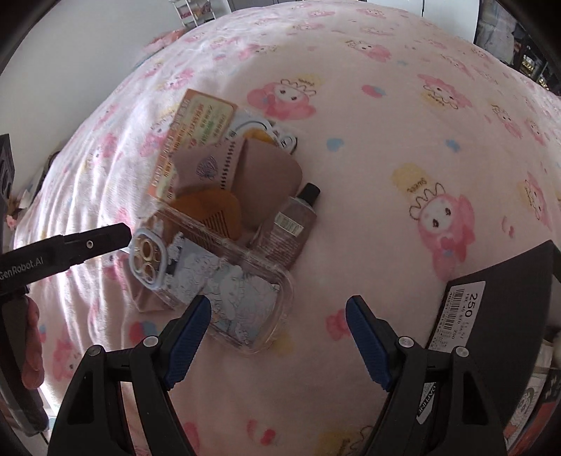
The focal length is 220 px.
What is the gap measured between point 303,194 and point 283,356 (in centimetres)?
12.4

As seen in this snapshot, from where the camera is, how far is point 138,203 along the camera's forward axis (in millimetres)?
200

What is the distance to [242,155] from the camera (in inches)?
6.08

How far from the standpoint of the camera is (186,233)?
15.8 centimetres

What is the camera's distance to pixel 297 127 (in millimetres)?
197

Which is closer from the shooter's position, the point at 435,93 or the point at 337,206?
the point at 337,206

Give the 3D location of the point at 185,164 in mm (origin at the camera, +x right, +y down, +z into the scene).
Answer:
(-74, -61, 157)

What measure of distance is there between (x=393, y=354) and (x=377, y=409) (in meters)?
0.098

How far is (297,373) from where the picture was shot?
132 mm

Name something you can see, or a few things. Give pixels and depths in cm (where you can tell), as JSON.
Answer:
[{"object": "black box", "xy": [505, 309]}, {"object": "pink blanket", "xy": [368, 158], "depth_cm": 17.2}]

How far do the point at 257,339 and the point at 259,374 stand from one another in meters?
0.028

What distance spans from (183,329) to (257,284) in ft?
0.258

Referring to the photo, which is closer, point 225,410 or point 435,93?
point 225,410

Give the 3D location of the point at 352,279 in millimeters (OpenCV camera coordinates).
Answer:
(54, 28, 146)

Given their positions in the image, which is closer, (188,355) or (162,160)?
(188,355)

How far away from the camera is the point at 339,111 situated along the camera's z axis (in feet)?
0.641

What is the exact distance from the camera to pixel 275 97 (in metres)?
0.217

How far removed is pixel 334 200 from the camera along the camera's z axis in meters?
0.167
